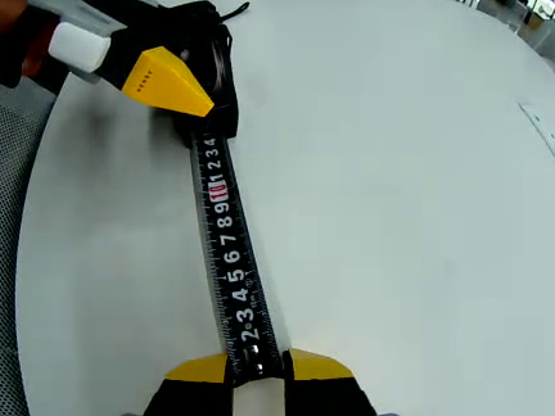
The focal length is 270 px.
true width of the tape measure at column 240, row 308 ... 23 mm
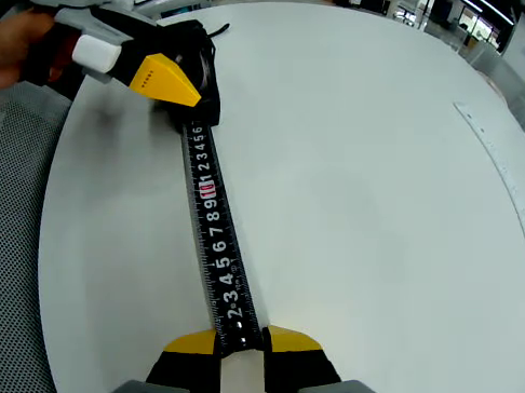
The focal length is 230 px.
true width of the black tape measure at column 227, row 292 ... 22 mm
